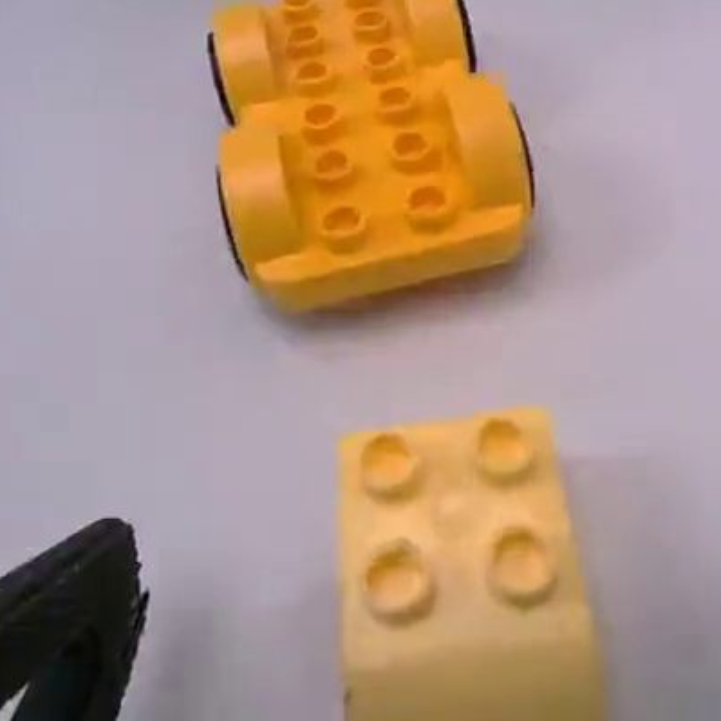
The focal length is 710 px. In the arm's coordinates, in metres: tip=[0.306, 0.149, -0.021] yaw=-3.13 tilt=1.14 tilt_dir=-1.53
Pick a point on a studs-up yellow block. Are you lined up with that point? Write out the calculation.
Studs-up yellow block: pixel (463, 561)
Where the gripper would land if it went straight down: (452, 559)
Gap right in the image ≈ 0.002 m
Gap up in the image ≈ 0.000 m
Image right, in the arm's axes = (cos(yaw), sin(yaw)) = (cos(-3.13), sin(-3.13)) = (-1.000, -0.012)
Image up, in the arm's axes = (-sin(yaw), cos(yaw)) = (0.012, -1.000)
Move = gap right × image right + gap up × image up = 0.002 × (-1.000, -0.012) + 0.000 × (0.012, -1.000) = (-0.002, 0.000) m
Goal = tip + move = (0.306, 0.149) + (-0.002, 0.000) = (0.304, 0.149) m
Length of the move = √((-0.002)² + 0.000²) = 0.002 m
Lined up (within 0.02 m)? 0.002 < 0.02, so yes
